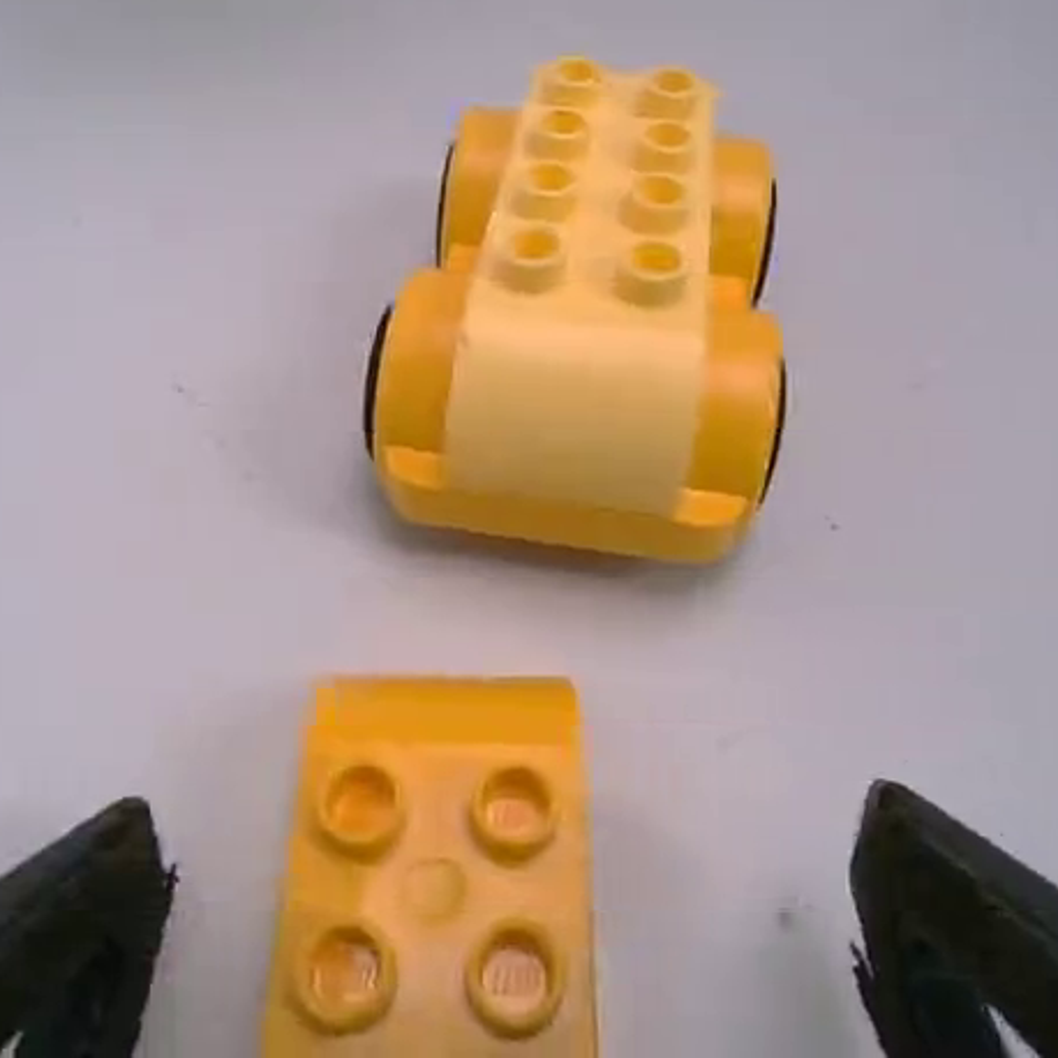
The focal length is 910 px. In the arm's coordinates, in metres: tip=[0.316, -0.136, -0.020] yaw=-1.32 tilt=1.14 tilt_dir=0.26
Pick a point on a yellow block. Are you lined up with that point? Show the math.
Yellow block: pixel (433, 929)
Spot straight below the gripper: (507, 841)
Offset right in the image ≈ -0.008 m
Offset up in the image ≈ -0.008 m
Image right, in the arm's axes = (cos(yaw), sin(yaw)) = (cos(-1.32), sin(-1.32)) = (0.248, -0.969)
Image up, in the arm's axes = (-sin(yaw), cos(yaw)) = (0.969, 0.248)
Move = offset right * image right + offset up * image up = -0.008 * (0.248, -0.969) + (-0.008) * (0.969, 0.248) = (-0.010, 0.006) m
New position = tip + move = (0.316, -0.136) + (-0.010, 0.006) = (0.306, -0.130) m
Length of the move = sqrt((-0.010)^2 + 0.006^2) = 0.012 m
Lined up (within 0.02 m)? 0.012 < 0.02, so yes
